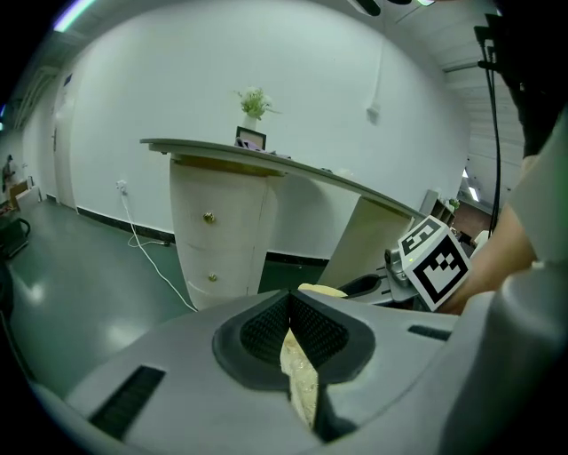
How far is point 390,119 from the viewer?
67.9 cm

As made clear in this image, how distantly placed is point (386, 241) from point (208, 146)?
27.29 inches

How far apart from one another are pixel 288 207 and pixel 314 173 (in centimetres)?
61.8

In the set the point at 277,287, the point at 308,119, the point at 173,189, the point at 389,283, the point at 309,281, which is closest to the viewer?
the point at 389,283

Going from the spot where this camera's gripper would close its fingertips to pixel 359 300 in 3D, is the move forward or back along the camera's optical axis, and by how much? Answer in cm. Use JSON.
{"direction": "forward", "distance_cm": 3.4}

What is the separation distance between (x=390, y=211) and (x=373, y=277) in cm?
43.7

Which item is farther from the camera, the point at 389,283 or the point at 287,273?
the point at 287,273

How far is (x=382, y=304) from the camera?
0.12 meters

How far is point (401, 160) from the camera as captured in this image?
2.712 ft

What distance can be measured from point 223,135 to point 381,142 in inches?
41.85

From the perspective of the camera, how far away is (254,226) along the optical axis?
0.39m

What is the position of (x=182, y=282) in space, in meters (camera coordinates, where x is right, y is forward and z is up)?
(-0.629, 0.658, -0.346)

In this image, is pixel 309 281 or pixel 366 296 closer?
pixel 366 296

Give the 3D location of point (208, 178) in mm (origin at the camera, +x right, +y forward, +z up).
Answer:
(-172, 263, 105)

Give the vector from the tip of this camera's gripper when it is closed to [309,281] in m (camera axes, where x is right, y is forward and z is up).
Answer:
(0.174, 0.879, -0.383)

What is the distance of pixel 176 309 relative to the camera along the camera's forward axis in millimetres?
513

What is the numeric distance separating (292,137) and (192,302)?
109.6 cm

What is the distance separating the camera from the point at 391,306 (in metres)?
0.12

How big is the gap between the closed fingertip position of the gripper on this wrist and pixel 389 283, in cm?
12.5

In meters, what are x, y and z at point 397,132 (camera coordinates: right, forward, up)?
(0.854, 0.725, 0.712)

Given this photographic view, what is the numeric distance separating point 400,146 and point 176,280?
1860 millimetres

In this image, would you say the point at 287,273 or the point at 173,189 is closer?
the point at 173,189

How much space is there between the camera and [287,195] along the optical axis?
0.86m

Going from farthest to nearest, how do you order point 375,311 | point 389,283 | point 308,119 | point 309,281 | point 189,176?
point 309,281
point 308,119
point 189,176
point 389,283
point 375,311

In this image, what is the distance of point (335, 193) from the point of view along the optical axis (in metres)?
0.89

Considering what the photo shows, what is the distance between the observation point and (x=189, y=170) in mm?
252

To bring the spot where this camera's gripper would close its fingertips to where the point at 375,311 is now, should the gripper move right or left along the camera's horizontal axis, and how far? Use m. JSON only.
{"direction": "right", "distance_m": 0.044}
